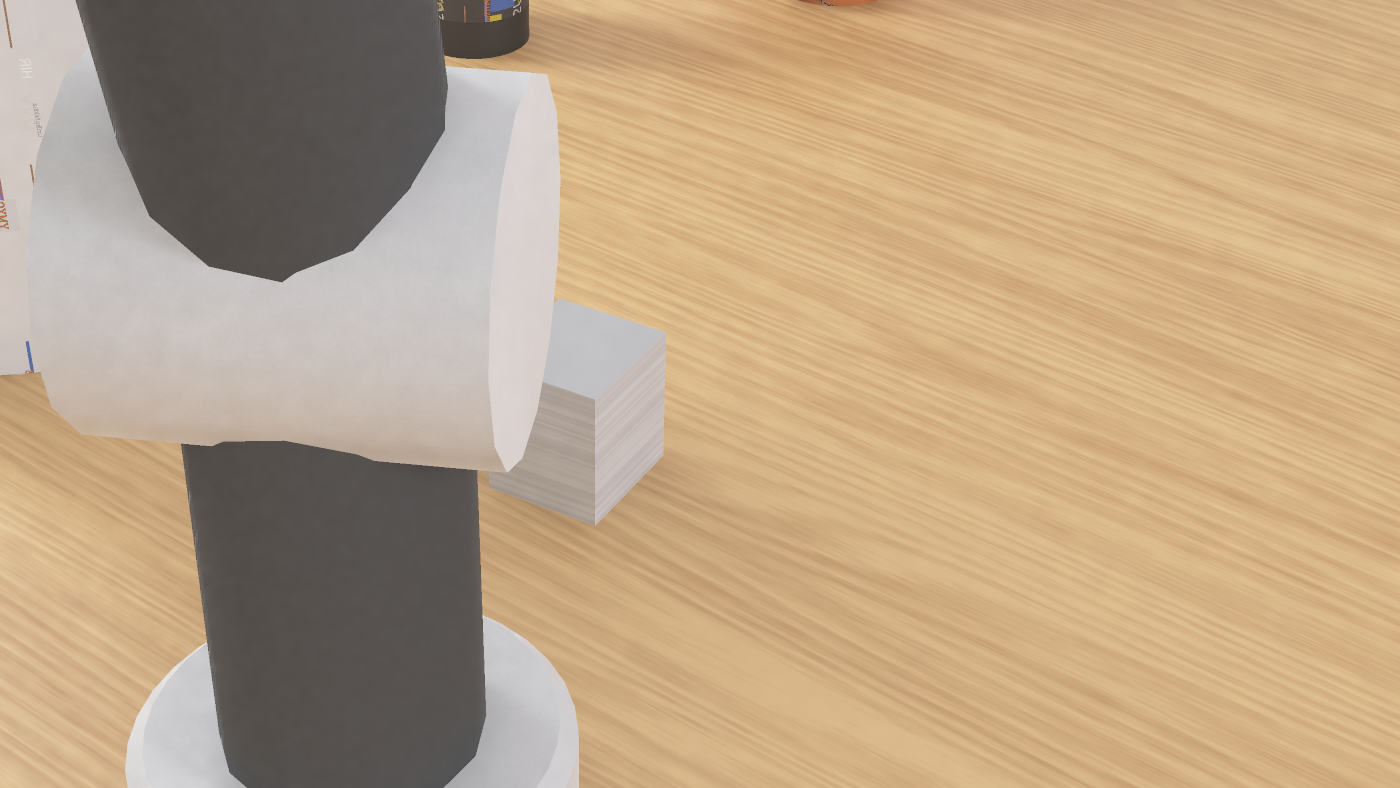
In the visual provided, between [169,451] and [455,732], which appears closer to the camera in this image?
[455,732]

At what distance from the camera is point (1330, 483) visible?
1.997ft

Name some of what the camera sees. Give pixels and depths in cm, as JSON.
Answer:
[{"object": "block", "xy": [592, 415], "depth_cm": 56.3}]

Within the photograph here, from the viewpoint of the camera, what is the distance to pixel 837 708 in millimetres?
525

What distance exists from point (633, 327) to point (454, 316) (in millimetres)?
228

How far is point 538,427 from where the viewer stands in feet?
1.885

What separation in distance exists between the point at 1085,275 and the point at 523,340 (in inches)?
13.45

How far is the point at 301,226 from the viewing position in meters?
0.354

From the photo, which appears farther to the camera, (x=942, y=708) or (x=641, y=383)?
(x=641, y=383)

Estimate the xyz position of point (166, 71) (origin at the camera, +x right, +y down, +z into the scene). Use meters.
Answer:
(-0.082, -0.049, 0.329)

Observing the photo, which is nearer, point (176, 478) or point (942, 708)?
point (942, 708)

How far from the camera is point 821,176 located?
0.751m

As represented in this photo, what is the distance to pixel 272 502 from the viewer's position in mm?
398

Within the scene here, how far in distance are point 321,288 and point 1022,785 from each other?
22.8cm

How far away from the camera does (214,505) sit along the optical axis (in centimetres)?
40.6

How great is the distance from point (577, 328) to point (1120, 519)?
0.520 ft

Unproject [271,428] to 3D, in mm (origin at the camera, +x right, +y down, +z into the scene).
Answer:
(-76, 6, 381)

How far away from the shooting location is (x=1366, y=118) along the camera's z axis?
0.800m
